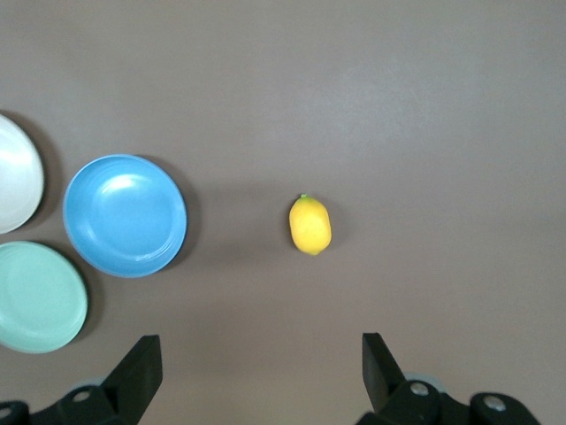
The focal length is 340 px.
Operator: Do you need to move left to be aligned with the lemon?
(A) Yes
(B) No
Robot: B
